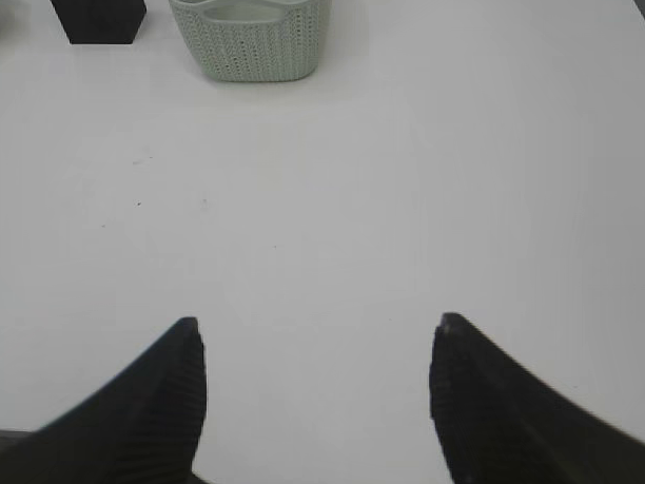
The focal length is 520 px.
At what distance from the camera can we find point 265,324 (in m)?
0.368

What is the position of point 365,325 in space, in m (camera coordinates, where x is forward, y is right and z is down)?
(0.365, 0.030, 0.058)

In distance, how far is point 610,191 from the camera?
42.5 cm

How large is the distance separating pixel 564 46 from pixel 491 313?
336mm

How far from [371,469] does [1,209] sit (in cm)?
36.2

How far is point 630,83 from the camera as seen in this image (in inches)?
19.70

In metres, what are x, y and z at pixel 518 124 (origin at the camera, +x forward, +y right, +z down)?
(0.474, 0.180, -0.108)

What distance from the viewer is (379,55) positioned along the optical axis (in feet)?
1.785

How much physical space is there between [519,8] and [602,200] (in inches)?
11.18

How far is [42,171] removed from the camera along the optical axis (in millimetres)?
462

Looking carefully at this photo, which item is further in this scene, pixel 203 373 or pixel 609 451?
pixel 203 373

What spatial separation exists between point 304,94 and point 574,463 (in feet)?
1.582

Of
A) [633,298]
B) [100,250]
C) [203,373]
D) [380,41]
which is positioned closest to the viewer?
[203,373]

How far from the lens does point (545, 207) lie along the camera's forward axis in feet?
1.371

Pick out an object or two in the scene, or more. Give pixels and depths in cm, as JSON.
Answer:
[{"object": "white counter", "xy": [403, 198], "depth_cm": 42.9}, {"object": "distant basket", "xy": [251, 32], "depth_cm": 46.5}]

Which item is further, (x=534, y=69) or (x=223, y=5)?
(x=534, y=69)

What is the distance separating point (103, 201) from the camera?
0.439m

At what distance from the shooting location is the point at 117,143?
0.480 metres
